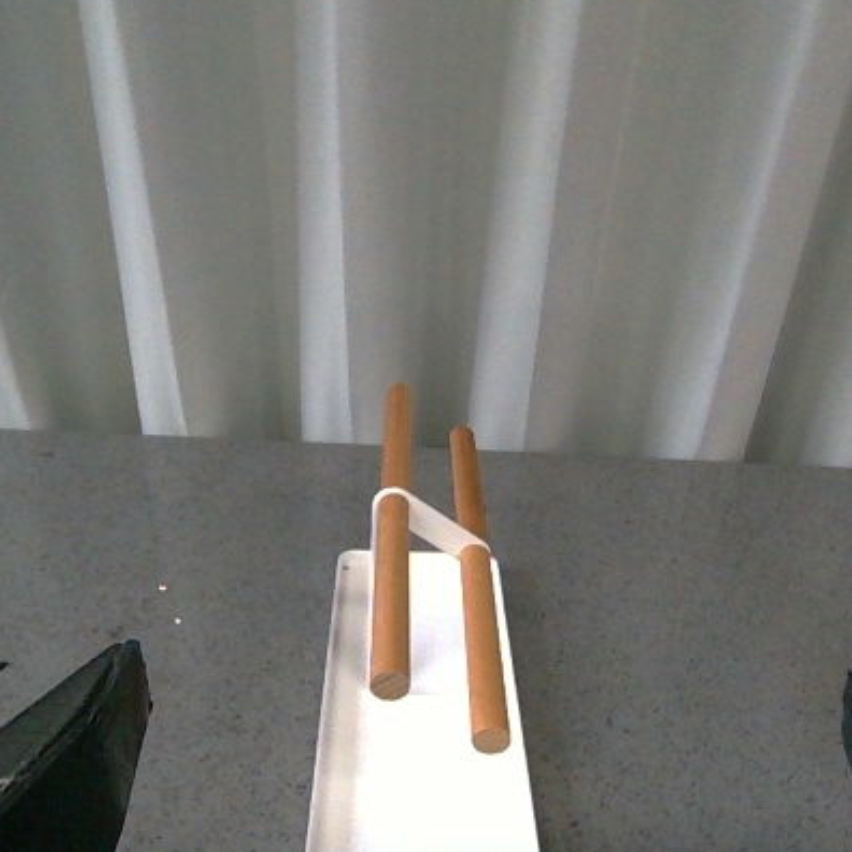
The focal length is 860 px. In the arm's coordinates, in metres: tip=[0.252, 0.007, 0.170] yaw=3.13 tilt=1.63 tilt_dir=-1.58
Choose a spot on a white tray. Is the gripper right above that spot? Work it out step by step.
White tray: pixel (416, 810)
Where the gripper would land: below the picture
Error right in the picture ≈ 0.002 m
Error up in the picture ≈ 0.219 m
Picture right, in the arm's axes = (cos(yaw), sin(yaw)) = (cos(3.13), sin(3.13)) = (-1.000, 0.012)
Picture up, in the arm's axes = (-sin(yaw), cos(yaw)) = (-0.012, -1.000)
Move = error right × picture right + error up × picture up = 0.002 × (-1.000, 0.012) + 0.219 × (-0.012, -1.000) = (-0.005, -0.219) m
Goal = tip + move = (0.252, 0.007) + (-0.005, -0.219) = (0.247, -0.212) m
Distance to move = √((-0.005)² + (-0.219)²) = 0.219 m
Lined up (within 0.02 m)? 0.219 ≥ 0.02, so no
